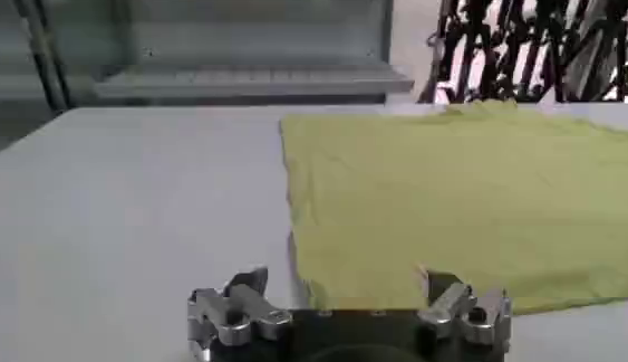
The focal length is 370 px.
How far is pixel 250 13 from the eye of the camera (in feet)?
4.29

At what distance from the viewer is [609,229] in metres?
0.32

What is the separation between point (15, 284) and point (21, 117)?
1307mm

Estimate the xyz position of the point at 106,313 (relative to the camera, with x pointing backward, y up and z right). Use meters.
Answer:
(-0.234, -0.084, -0.132)

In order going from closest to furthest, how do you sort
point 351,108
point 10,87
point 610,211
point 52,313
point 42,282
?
point 52,313 < point 42,282 < point 610,211 < point 351,108 < point 10,87

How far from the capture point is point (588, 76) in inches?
54.05

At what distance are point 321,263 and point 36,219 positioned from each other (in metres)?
0.26

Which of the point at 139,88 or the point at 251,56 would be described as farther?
the point at 251,56

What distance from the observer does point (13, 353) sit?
0.21m

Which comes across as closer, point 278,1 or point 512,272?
point 512,272

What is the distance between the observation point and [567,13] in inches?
56.45

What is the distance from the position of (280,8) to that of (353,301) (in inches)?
50.42

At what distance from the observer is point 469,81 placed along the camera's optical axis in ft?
4.06

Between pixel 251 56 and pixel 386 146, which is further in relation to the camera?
pixel 251 56

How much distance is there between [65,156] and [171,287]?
29.2 cm

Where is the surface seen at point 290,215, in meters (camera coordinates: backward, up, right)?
(-0.340, -0.031, -0.021)

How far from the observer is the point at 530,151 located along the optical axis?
484mm

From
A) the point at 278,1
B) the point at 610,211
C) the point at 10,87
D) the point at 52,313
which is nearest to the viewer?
the point at 52,313

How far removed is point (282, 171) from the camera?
0.42 meters

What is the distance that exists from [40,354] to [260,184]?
0.23 m

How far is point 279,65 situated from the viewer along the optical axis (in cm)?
125.4

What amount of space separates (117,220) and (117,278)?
8.1cm

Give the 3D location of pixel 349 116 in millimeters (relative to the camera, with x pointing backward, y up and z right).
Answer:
(-598, 104, 58)
